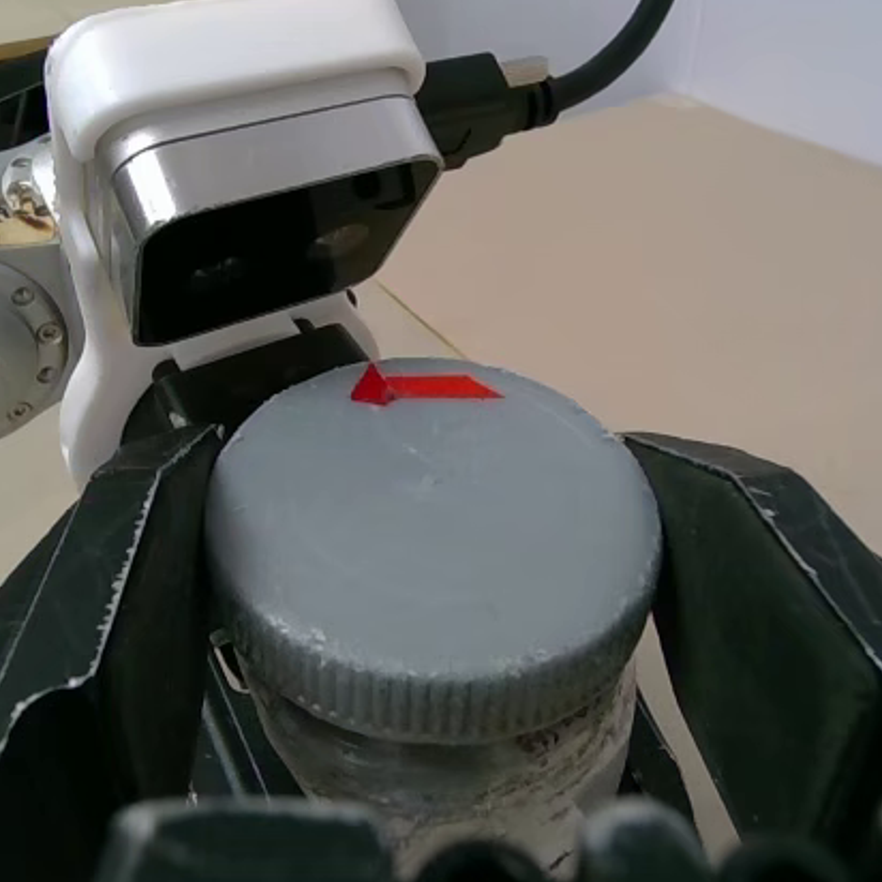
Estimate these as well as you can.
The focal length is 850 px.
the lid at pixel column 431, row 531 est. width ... 45 millimetres.
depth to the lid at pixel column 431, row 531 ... 85 millimetres.
